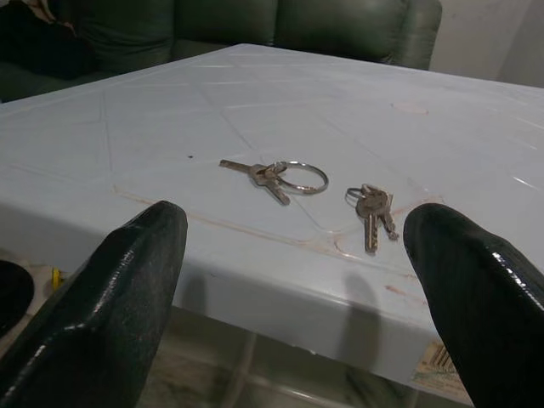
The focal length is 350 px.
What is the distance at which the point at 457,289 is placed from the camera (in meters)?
0.077

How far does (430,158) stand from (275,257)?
21.4cm

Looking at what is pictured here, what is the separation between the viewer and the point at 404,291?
0.545 ft

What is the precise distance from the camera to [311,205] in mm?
221

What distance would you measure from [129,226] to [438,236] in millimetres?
75

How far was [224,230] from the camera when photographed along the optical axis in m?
0.189

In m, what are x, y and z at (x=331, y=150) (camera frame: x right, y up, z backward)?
(0.055, 0.042, -0.303)

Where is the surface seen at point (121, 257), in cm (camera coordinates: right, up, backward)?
(-2.9, -1.1, -6.7)

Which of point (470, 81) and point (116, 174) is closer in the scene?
point (116, 174)

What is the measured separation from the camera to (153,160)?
248 mm

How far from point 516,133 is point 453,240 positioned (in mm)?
444

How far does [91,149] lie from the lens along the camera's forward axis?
252 mm

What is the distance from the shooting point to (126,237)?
0.242ft

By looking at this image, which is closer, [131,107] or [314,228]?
[314,228]

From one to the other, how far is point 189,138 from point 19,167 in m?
0.121

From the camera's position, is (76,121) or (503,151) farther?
(503,151)

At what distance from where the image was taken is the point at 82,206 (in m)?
0.190

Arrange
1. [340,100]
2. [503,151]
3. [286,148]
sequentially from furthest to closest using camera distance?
[340,100] > [503,151] > [286,148]

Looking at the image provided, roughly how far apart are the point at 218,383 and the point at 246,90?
2.421ft

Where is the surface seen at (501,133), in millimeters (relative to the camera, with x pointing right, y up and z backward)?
(285, 79, -417)

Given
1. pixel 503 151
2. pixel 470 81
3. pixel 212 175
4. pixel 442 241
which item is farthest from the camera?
pixel 470 81

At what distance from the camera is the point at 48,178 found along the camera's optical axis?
0.211m

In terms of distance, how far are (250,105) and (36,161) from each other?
22.8cm
